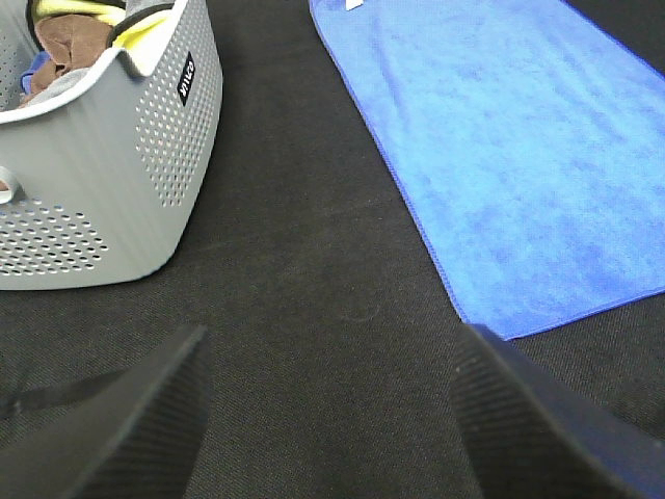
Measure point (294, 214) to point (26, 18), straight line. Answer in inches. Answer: 14.3
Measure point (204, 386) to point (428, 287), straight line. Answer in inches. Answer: 13.0
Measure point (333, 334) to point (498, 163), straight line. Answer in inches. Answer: 9.7
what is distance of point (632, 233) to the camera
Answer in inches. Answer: 17.5
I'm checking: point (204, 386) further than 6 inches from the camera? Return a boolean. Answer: false
